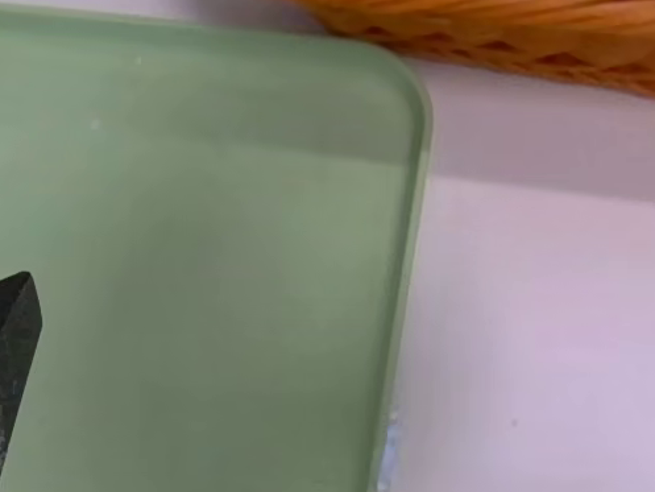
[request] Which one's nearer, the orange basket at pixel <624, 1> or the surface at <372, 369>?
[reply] The orange basket at pixel <624, 1> is closer to the camera.
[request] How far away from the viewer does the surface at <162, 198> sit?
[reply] Approximately 0.315 meters.
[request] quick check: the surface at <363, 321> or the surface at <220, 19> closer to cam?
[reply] It's the surface at <363, 321>.
